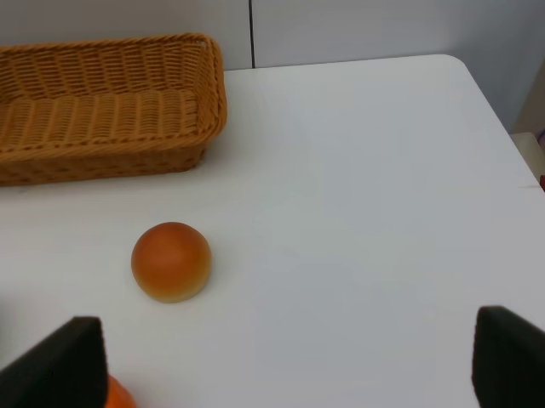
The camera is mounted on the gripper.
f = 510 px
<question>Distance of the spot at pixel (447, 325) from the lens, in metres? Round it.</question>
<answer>About 0.42 metres from the camera.</answer>
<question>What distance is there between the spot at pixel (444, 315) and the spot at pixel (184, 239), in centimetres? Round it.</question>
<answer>~22 centimetres</answer>
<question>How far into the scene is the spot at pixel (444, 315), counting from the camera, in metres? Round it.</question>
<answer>It's roughly 0.42 metres from the lens.</answer>
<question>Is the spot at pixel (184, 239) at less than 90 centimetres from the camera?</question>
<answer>Yep</answer>
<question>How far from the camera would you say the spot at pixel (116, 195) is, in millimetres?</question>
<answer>Looks like 526 millimetres.</answer>
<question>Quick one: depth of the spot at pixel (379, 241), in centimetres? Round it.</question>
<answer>Roughly 48 centimetres.</answer>
